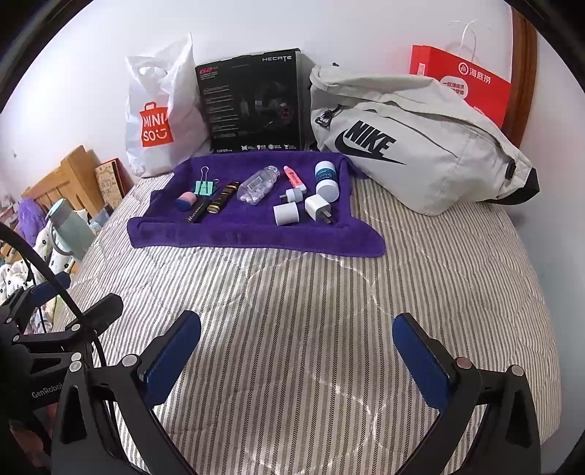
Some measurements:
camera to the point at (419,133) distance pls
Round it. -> 26 cm.
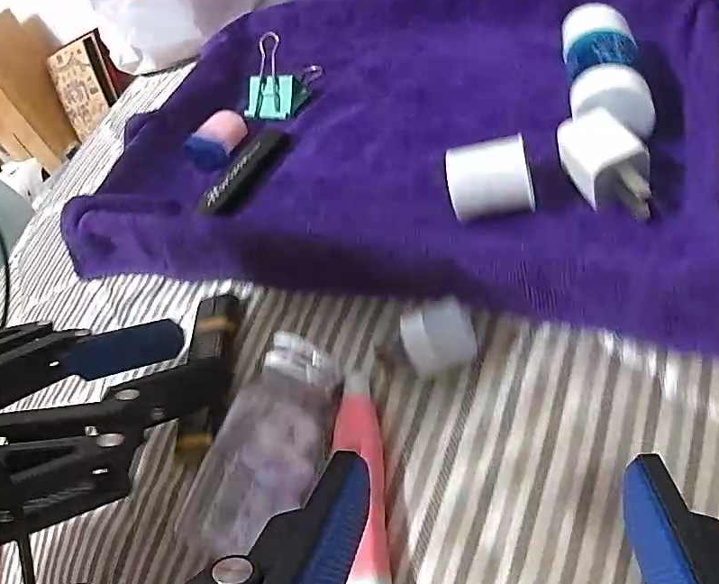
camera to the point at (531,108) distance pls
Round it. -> 25 cm.
